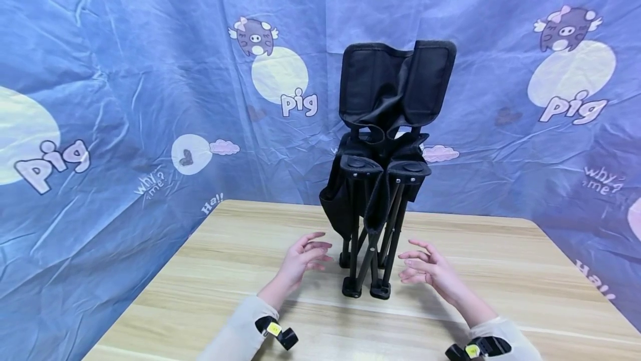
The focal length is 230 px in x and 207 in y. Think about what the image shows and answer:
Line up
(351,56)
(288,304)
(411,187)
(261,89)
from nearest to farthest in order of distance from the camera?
(351,56) → (411,187) → (288,304) → (261,89)

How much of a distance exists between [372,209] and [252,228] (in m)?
0.47

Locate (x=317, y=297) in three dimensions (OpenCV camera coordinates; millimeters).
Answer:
(5, 282, 507)

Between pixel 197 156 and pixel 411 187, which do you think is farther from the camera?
pixel 197 156

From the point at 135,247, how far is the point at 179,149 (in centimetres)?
28.4

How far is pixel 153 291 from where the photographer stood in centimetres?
52.5

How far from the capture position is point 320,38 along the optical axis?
20.02 inches

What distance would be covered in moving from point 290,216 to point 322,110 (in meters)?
0.37

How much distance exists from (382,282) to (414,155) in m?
0.33

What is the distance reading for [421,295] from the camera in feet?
1.65

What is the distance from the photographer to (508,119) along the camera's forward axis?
0.54 meters

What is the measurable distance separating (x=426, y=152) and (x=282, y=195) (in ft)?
1.53

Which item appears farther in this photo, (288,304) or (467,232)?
(467,232)

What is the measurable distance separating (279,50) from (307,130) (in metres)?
0.22

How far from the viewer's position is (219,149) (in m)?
0.70

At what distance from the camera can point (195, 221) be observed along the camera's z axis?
735mm

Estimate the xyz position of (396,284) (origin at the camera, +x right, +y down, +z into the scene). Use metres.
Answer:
(0.185, 0.263, 0.527)

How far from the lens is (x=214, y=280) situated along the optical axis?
21.68 inches

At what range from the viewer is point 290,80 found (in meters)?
0.57

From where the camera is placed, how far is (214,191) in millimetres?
789

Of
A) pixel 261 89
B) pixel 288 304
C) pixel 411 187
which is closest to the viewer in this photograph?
pixel 411 187

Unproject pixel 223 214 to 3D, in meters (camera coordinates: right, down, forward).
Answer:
(-0.297, 0.122, 0.752)

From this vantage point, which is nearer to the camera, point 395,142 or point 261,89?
point 395,142
